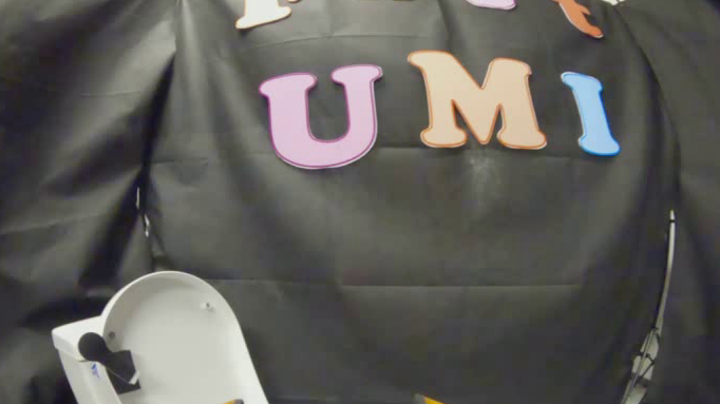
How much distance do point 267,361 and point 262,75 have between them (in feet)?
2.921

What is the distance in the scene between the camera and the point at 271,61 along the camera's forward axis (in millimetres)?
880

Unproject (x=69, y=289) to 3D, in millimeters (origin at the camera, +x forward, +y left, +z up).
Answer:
(519, 615, -171)

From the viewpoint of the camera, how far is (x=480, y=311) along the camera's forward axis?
75.6 centimetres

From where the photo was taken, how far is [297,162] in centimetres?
84.3

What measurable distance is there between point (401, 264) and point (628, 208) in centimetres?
69.5

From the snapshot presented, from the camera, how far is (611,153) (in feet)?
2.615

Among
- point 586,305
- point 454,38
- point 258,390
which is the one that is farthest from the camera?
point 454,38

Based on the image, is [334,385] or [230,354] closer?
[230,354]

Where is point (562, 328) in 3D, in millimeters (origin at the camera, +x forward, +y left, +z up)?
(740, -542, -345)

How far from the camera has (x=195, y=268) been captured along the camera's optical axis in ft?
2.719

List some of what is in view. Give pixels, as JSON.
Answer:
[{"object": "stand", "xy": [649, 354]}]

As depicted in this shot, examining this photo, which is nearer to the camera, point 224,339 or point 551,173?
point 224,339

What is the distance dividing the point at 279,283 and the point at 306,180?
297 millimetres

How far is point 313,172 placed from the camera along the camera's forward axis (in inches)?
33.02

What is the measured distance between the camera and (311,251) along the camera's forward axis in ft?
2.674

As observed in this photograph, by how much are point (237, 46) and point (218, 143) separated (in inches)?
14.42

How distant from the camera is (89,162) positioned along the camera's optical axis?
25.06 inches
